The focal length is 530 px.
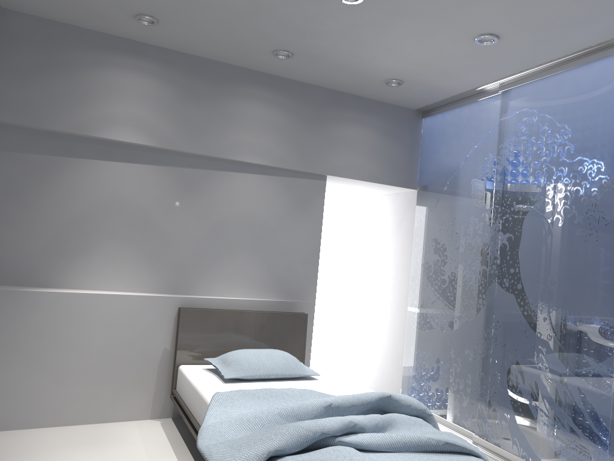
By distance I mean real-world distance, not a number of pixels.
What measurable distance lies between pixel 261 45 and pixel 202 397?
94.8 inches

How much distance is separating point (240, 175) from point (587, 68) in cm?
258

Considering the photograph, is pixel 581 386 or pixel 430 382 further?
pixel 430 382

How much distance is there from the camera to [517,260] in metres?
3.77

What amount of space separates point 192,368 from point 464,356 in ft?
6.88

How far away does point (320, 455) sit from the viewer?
6.86 ft

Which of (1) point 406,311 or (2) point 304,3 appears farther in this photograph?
(1) point 406,311

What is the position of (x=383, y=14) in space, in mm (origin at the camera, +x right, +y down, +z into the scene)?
(452, -1276, 3147)

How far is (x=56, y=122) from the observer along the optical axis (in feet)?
12.1

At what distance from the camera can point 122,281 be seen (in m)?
3.95

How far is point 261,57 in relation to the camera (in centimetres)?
402

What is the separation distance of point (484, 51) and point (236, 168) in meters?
2.03

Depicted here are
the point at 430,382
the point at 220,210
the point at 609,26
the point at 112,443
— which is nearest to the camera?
the point at 609,26

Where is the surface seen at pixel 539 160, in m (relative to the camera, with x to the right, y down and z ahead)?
(1.61, -0.48, 3.68)

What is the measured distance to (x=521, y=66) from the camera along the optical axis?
3737 millimetres

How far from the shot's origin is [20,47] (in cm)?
359

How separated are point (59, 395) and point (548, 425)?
10.5ft

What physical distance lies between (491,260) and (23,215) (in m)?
3.38

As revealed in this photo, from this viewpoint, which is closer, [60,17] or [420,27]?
[420,27]

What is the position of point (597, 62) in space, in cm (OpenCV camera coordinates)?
(182, -105, 333)

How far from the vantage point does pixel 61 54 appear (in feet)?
12.1

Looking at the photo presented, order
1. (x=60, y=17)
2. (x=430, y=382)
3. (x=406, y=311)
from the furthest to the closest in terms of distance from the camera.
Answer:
(x=406, y=311) > (x=430, y=382) > (x=60, y=17)

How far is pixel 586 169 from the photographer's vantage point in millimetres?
3331
